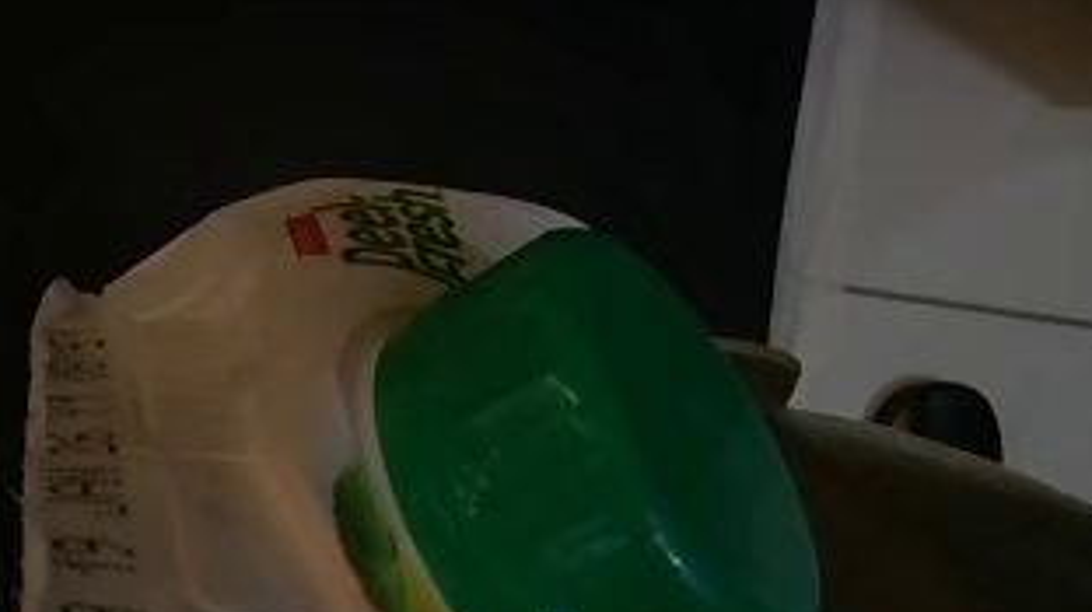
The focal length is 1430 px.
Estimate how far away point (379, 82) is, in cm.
45.6
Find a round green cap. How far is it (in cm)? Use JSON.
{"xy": [586, 477], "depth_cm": 6.9}
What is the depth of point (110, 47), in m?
0.44
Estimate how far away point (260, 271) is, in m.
0.10
